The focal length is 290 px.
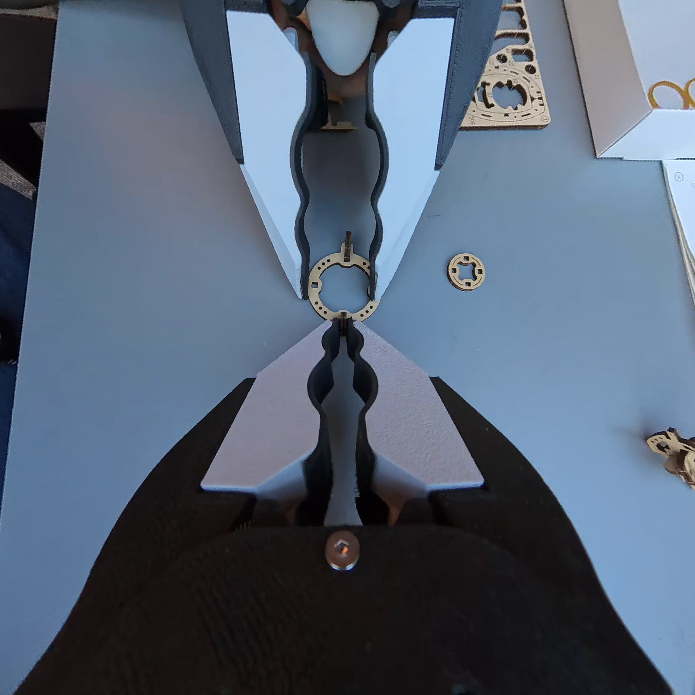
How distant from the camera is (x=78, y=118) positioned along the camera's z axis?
16.2 cm

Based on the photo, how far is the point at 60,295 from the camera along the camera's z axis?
0.486 feet

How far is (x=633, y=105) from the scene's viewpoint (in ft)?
0.540

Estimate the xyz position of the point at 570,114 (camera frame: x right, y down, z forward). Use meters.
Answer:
(0.148, -0.154, 0.193)

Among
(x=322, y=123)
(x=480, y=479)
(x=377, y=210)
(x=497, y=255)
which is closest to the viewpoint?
(x=480, y=479)

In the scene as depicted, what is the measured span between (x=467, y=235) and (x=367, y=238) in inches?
2.37

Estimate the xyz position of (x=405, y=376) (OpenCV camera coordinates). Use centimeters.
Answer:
(1.9, 0.9, 9.6)

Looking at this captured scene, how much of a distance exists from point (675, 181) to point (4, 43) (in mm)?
533

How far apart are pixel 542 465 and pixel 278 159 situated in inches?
7.66

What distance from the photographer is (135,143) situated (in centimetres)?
16.4

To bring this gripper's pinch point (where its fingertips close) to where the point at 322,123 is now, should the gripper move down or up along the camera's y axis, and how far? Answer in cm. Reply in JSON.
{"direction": "up", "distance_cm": 9.8}

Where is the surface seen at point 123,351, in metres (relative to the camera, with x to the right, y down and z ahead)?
(-0.113, 0.002, 0.147)

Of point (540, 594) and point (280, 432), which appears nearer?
point (540, 594)

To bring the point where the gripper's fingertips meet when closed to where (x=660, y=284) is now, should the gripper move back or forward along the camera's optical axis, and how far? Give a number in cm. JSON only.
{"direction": "forward", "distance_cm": 2.7}

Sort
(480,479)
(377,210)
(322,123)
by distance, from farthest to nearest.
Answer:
(322,123), (377,210), (480,479)

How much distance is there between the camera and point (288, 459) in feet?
0.228

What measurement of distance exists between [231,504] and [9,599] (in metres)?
0.160

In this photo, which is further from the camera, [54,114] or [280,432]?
[54,114]

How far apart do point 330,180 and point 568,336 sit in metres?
0.166

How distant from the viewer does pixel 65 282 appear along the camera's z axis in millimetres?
149

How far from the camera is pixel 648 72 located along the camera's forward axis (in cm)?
20.4

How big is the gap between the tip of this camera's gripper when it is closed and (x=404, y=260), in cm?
5.3

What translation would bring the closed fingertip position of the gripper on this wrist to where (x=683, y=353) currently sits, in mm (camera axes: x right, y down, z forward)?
(203, 17, 21)

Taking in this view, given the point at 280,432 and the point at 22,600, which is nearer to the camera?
the point at 280,432

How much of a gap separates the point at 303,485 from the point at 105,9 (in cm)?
29.0

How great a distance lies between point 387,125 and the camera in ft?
0.344

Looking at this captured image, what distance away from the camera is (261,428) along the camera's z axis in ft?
0.257
